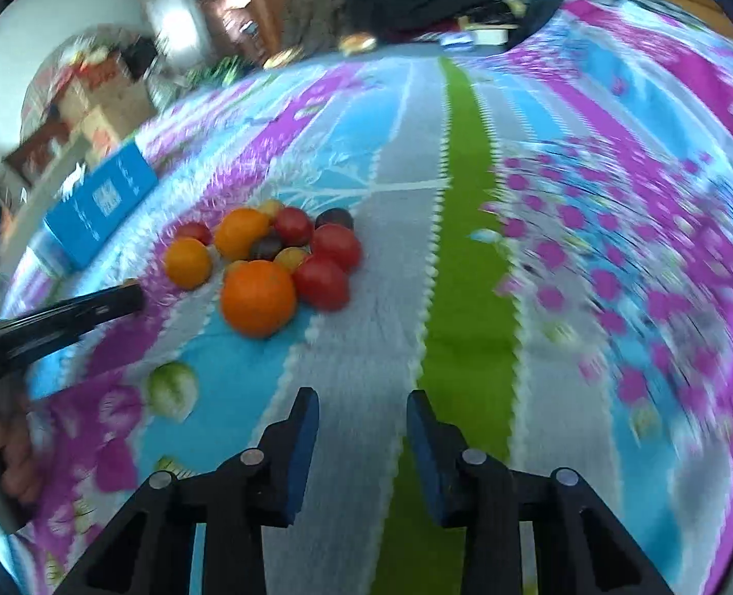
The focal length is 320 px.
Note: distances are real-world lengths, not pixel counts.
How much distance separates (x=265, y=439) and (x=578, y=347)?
139 millimetres

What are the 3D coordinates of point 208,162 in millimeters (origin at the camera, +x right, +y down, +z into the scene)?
(-203, -180, 346)

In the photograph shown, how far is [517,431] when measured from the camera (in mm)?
108

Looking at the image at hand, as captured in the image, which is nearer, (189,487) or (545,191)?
(189,487)

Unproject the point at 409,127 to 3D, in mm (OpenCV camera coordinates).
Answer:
(46, -182, 301)

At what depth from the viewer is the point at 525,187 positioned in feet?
0.68

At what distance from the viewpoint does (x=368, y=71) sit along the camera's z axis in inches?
20.93

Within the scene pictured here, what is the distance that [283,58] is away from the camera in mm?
751

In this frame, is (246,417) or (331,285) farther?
(331,285)

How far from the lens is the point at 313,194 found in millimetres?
246

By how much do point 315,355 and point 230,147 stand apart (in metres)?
0.35

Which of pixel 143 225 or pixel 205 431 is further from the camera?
pixel 143 225

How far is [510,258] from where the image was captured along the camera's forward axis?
0.546 ft

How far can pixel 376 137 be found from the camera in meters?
0.30

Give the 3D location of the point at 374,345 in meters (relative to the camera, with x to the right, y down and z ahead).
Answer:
(0.004, 0.023, 0.148)

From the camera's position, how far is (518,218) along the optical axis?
7.35 inches

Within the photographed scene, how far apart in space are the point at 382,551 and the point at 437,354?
0.09 meters

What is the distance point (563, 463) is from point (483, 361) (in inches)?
2.31

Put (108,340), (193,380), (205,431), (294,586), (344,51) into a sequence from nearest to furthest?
(294,586) → (205,431) → (193,380) → (108,340) → (344,51)

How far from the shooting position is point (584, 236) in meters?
0.17

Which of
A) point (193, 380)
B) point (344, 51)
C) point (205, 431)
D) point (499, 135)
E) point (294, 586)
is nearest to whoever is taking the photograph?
point (294, 586)

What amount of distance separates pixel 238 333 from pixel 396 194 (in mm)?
146

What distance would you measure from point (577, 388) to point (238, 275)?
0.566 ft
